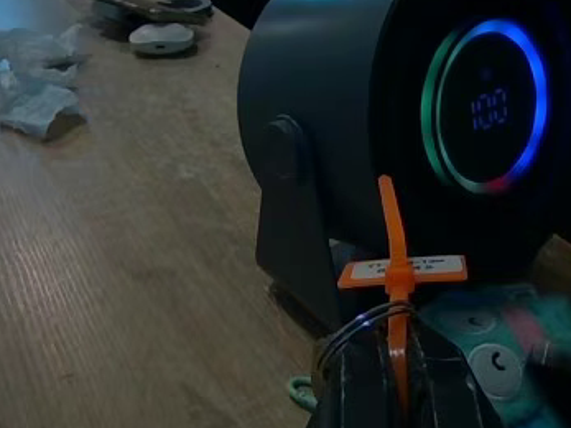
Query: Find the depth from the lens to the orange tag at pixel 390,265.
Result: around 13.0 centimeters
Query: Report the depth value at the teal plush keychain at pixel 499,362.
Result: around 25.4 centimeters
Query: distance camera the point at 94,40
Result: around 70.4 centimeters
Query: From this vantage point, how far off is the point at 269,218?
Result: around 31.0 centimeters
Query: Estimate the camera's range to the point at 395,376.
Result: around 8.8 centimeters
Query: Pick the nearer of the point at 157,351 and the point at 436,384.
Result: the point at 436,384
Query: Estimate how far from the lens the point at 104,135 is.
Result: around 52.0 centimeters
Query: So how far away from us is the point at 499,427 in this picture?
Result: around 7.8 centimeters
